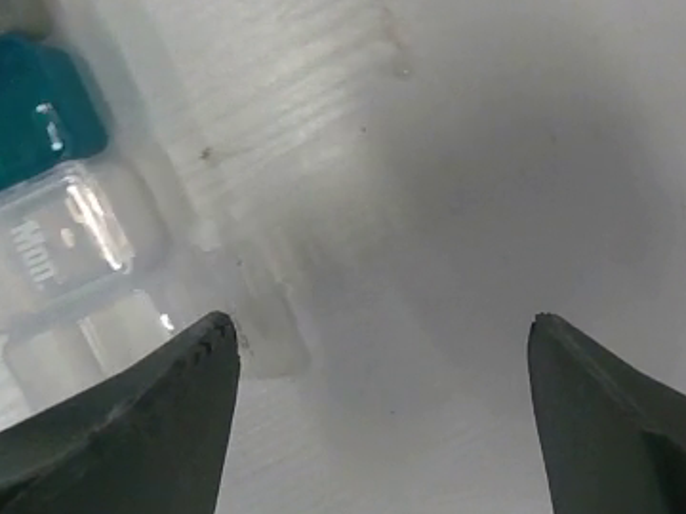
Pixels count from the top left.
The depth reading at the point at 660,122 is 0.170 m.
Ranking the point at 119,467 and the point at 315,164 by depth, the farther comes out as the point at 315,164.
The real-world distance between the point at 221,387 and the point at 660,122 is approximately 0.117 m.
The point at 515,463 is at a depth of 0.189 m.
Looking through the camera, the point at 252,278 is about 0.186 m away.
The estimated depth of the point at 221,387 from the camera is 0.136 m.
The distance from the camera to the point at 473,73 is 0.172 m.
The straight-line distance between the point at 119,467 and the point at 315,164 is 0.103 m.
